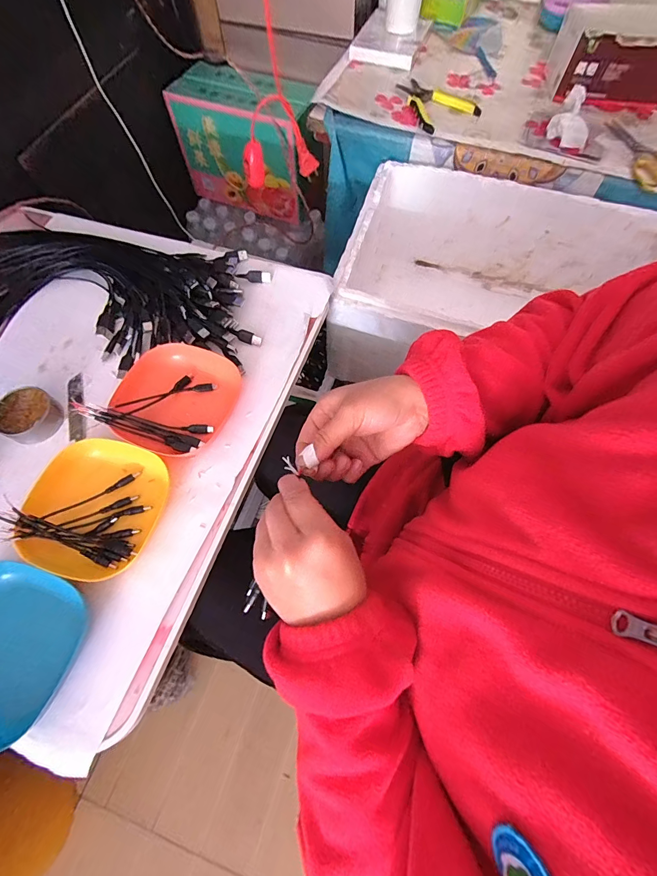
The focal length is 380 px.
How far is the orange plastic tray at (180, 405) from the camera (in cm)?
45.3
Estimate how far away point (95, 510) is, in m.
0.390
